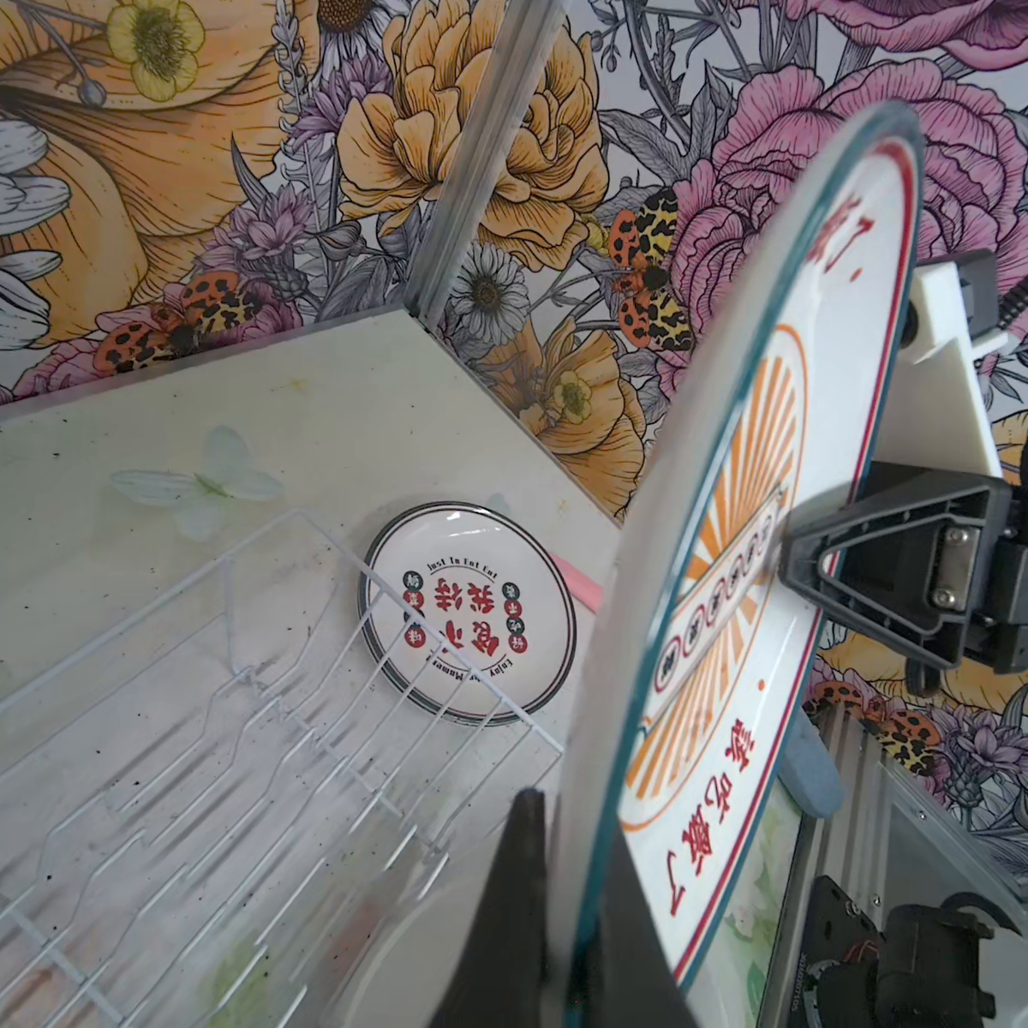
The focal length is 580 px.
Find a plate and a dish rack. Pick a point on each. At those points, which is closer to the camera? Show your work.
Plate: pixel (483, 583), depth ~ 53.8 cm
Dish rack: pixel (158, 847), depth ~ 33.4 cm
Compare the depths: 33.4 < 53.8
Closer: dish rack
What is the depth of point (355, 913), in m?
0.361
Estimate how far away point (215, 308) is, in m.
0.550
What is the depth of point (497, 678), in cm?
48.9
